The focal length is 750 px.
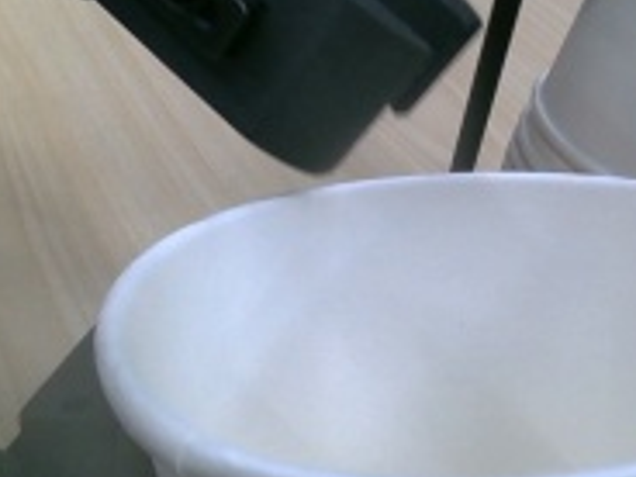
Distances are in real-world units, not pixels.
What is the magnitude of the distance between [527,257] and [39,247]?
0.180 m

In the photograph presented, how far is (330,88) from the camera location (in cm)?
9.5

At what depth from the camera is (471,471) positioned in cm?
9.1

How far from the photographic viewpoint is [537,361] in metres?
0.088

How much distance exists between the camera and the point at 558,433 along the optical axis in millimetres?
86

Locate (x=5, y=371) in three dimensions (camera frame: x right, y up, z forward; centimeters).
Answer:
(-8.1, -3.5, 19.8)

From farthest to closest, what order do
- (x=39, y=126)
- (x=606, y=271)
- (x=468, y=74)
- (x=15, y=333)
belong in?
(x=468, y=74) → (x=39, y=126) → (x=15, y=333) → (x=606, y=271)

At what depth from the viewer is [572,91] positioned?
0.586 feet

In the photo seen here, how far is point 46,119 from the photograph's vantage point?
278 millimetres

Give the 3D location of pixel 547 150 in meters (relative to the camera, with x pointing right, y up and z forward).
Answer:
(0.058, 0.022, 0.186)

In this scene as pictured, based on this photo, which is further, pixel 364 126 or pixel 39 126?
pixel 39 126

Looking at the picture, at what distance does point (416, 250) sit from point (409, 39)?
0.026 meters

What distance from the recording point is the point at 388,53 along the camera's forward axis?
9.4cm

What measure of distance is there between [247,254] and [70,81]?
0.767 feet

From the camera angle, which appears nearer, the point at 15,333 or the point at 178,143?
the point at 15,333

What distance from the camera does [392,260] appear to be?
92 mm

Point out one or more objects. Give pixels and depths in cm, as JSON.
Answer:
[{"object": "cup", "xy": [485, 437], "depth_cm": 9.1}]
